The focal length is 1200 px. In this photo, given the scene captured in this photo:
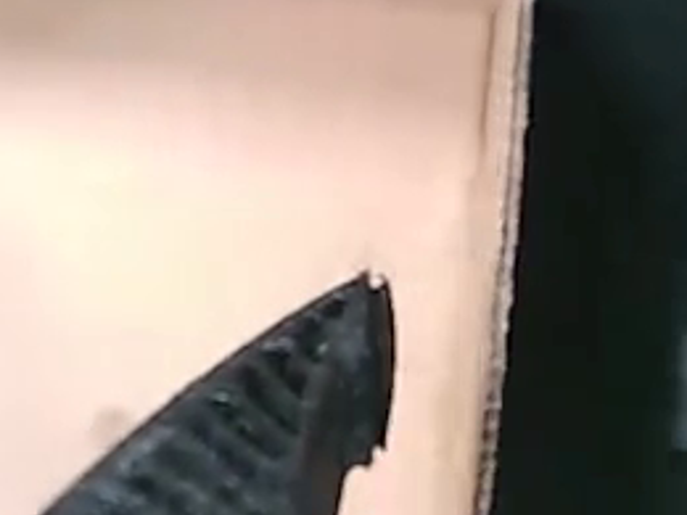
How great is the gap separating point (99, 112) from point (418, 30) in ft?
0.163

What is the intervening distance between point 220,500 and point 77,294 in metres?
0.088

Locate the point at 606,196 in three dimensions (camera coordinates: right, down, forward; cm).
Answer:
(3.9, -0.9, 17.7)

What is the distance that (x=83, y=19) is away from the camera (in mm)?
185

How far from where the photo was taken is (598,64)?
17.7 cm

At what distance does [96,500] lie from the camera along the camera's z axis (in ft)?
0.341

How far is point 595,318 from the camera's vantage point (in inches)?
7.01

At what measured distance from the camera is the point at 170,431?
0.113 m

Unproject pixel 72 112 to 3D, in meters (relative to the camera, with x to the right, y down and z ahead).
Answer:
(-0.040, -0.022, 0.185)

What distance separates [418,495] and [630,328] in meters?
0.040

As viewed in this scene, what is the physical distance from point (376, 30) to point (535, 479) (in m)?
0.071

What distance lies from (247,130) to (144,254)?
24 millimetres

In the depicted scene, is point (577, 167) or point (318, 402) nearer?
point (318, 402)

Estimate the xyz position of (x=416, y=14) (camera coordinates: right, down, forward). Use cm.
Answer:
(1.1, -3.6, 17.8)

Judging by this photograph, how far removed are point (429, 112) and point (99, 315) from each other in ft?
0.189

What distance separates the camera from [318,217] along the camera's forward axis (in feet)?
0.591

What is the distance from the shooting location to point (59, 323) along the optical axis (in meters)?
0.186

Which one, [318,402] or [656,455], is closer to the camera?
[318,402]

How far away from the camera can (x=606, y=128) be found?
0.177 metres

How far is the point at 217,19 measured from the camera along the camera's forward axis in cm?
18.2
